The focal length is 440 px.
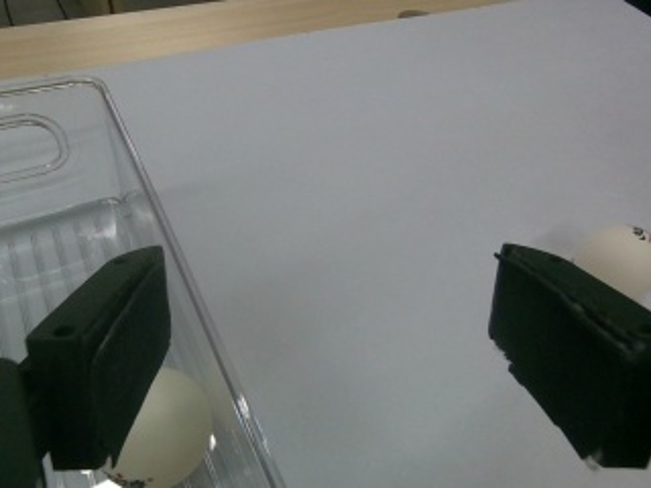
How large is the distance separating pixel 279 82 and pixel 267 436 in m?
0.237

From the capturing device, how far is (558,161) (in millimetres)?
324

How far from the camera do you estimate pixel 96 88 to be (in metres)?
0.171

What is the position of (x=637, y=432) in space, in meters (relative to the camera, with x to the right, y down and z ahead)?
(0.045, 0.027, 0.068)

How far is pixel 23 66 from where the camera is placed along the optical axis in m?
0.304

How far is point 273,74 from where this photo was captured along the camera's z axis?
316mm

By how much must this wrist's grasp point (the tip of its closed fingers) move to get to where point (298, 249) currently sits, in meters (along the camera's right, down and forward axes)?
(-0.015, -0.004, 0.120)

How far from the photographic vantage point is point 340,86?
0.325 metres

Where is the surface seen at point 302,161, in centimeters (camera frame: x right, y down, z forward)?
(-1.5, -5.1, 27.1)

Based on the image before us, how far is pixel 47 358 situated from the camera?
58 mm

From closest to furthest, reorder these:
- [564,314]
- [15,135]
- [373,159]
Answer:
[564,314] < [15,135] < [373,159]

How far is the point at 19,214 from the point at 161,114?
105mm

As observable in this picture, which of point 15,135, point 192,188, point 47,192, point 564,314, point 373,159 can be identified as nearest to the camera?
point 564,314

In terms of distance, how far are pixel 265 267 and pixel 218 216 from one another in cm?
4.0

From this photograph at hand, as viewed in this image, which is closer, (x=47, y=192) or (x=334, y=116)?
(x=47, y=192)

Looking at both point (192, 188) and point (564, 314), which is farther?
point (192, 188)

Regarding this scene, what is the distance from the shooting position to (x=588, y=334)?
0.072 m

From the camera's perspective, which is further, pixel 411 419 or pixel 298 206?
pixel 298 206

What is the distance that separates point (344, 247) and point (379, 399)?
0.081m

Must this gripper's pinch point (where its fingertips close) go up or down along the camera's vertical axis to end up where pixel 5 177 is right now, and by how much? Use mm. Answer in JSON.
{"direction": "up", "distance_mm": 37}

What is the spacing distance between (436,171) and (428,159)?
11 mm

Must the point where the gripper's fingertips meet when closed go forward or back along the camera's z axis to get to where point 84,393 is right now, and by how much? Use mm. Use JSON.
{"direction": "back", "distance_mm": 53}

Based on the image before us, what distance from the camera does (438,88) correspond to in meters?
0.349

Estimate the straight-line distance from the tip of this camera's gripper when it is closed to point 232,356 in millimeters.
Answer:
99

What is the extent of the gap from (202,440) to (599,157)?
1.093 feet

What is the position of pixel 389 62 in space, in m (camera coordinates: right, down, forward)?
(0.050, -0.146, 0.357)

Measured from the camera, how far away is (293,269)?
0.739 ft
